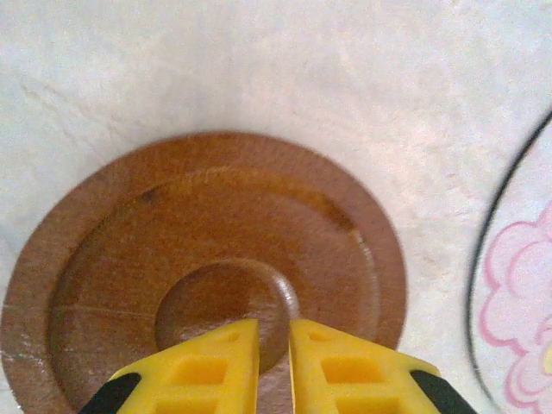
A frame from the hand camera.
- what is distance between the surface at (21,70) and the surface at (522,90)
Report lengths in cm.
- Around 14.1 cm, point to point.
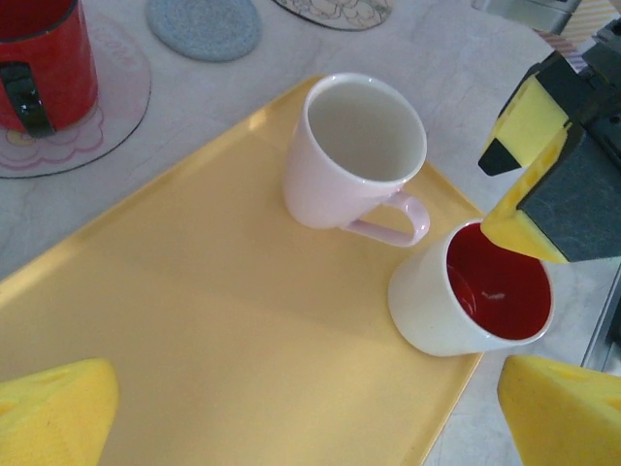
- what is distance between the surface at (398,311) and the surface at (92,200)
Report lengths in cm.
- Around 23.6 cm, point to point.
